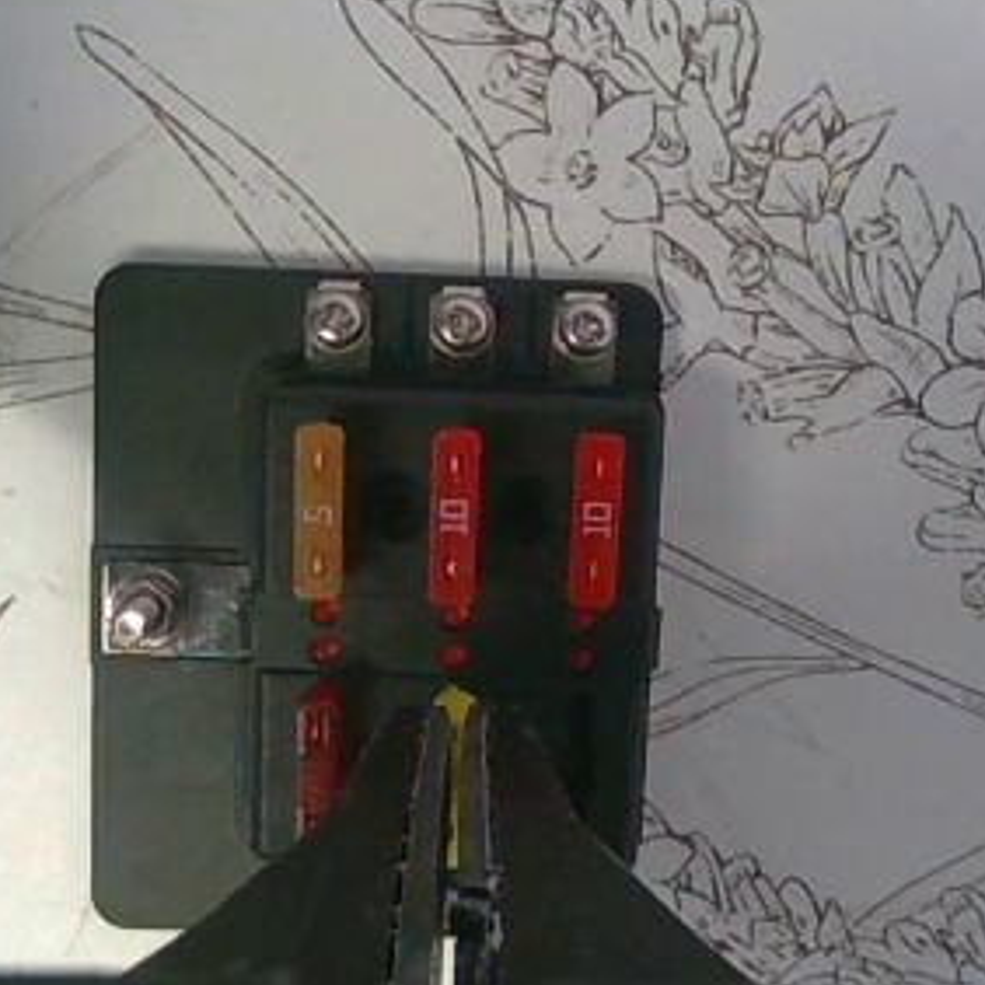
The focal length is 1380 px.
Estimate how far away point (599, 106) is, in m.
0.173
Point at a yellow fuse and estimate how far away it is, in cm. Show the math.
Location: (323, 441)
Endpoints: (317, 424), (317, 599)
Apparent size = 599 - 424 = 175 px
Physical size ~ 2.0 cm
Depth = focal length * physical size / apparent size = 1380 * 2.0 / 175 = 15.8 cm
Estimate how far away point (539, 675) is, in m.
0.163
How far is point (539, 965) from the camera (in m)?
0.079
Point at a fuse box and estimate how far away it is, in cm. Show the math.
Location: (375, 487)
Endpoints: (95, 594), (654, 602)
Apparent size = sqrt((654 - 95)**2 + (602 - 594)**2) = 559 px
Physical size ~ 7.0 cm
Depth = focal length * physical size / apparent size = 1380 * 7.0 / 559 = 17.3 cm
